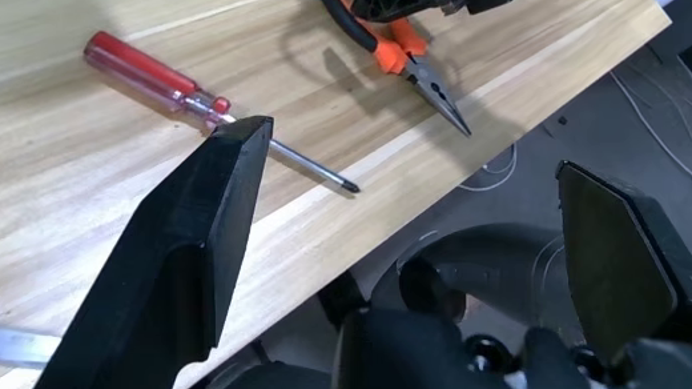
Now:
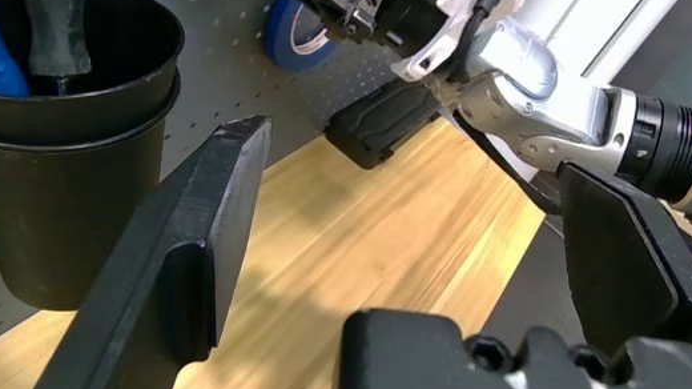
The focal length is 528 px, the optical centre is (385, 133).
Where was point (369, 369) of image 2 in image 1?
on the gripper
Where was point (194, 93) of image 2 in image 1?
out of view
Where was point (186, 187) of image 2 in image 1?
on the gripper
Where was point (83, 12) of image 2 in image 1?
out of view
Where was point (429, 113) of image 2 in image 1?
out of view
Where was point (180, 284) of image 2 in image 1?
on the gripper
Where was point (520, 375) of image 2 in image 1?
on the gripper
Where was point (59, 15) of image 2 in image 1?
out of view
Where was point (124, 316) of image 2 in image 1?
on the gripper
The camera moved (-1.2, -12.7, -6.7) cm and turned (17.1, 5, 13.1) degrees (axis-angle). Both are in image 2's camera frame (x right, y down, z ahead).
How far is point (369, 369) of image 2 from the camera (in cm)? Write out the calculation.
In image 1: it moves with the camera, so can't triangulate
Depth ≈ 5.7 cm
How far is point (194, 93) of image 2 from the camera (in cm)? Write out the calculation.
In image 1: out of view, so can't triangulate
Depth ≈ 36.8 cm
